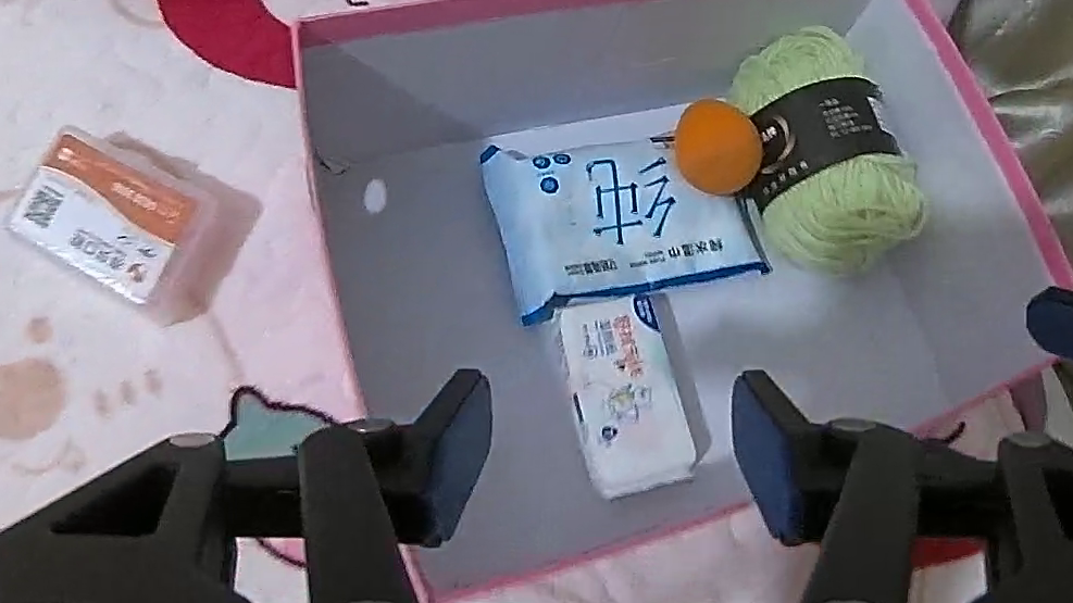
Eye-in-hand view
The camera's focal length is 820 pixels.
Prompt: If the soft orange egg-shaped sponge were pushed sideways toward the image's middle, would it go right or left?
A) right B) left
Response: B)

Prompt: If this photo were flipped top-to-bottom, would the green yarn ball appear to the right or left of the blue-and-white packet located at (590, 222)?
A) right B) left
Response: A)

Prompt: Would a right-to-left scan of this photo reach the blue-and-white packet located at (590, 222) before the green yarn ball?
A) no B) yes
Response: A)

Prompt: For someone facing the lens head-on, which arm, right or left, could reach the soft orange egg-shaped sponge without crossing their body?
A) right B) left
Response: B)

